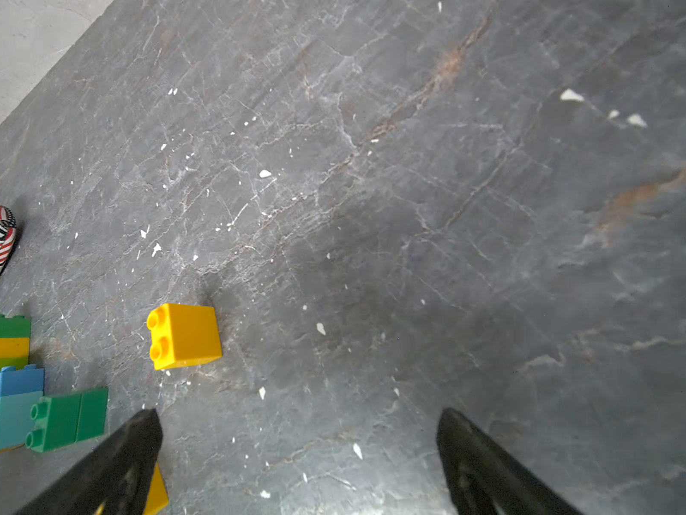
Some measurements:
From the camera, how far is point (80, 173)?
28.2cm from the camera.
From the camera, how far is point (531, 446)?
12.5cm from the camera.
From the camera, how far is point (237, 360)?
17.3cm from the camera.
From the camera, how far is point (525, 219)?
14.1cm from the camera.
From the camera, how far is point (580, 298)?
13.0cm from the camera.
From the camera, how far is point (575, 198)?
13.7cm from the camera.
